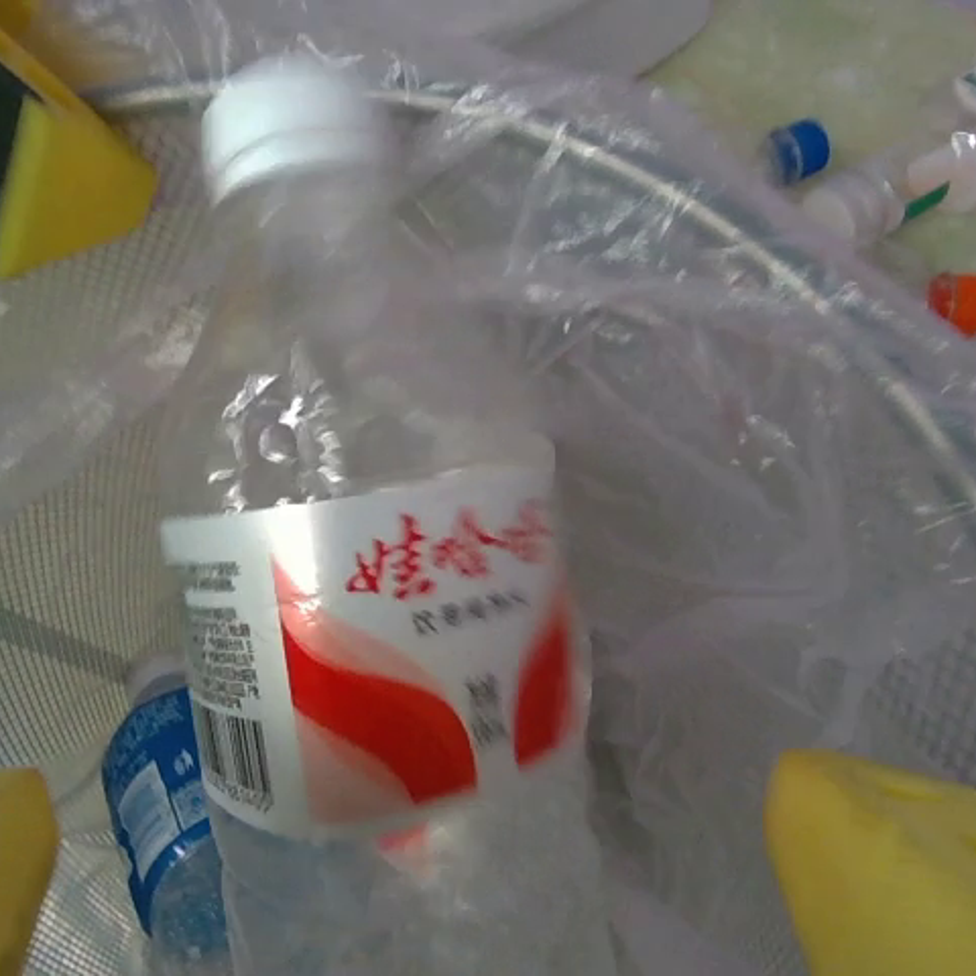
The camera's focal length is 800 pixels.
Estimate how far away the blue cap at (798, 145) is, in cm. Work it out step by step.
True size ≈ 3.0 cm
Edge pixels: (789, 125), (811, 175)
Size in pixels = sqrt((811 - 789)^2 + (175 - 125)^2) = 55 px
Distance = focal length * true size / size in pixels = 800 * 3.0 / 55 = 43.6 cm
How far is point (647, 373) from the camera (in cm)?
14.8
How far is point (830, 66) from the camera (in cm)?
49.4
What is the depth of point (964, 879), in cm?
6.3
